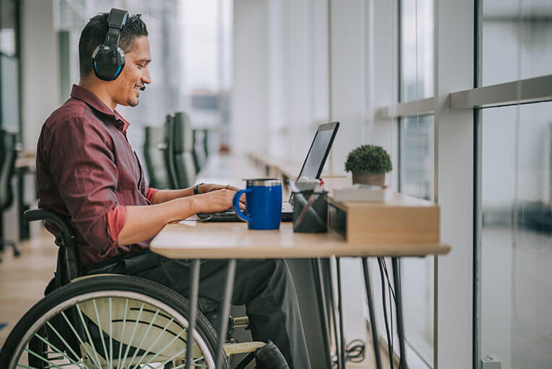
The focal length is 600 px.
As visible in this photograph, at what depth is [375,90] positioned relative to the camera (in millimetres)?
3080

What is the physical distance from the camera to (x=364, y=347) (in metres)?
2.86

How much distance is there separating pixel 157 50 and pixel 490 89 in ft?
27.7

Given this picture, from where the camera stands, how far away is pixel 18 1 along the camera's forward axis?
8863 millimetres

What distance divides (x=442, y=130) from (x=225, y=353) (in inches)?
36.5

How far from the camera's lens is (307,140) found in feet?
16.8

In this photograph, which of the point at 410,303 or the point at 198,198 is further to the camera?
the point at 410,303

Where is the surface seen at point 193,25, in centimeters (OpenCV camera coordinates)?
(-131, -251, 955)

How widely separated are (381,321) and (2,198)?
3499 millimetres

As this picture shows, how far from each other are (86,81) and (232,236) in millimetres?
721

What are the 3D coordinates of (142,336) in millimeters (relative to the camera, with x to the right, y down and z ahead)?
(-340, 387, 1533)

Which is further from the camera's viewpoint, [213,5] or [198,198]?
[213,5]

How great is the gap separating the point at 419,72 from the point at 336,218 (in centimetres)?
143

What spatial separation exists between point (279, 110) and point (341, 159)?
5137 millimetres

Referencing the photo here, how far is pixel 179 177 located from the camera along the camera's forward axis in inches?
145

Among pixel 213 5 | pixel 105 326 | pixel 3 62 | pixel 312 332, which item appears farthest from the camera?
pixel 213 5

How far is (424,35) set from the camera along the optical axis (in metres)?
2.77

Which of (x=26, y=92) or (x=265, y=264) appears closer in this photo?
(x=265, y=264)

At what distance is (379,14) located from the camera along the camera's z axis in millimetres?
2849

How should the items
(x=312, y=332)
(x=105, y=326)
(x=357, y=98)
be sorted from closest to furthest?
(x=105, y=326) < (x=312, y=332) < (x=357, y=98)

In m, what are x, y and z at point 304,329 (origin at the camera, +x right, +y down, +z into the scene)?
(0.11, 0.56, 2.36)

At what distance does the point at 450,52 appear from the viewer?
1827mm

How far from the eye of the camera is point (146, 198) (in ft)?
6.64
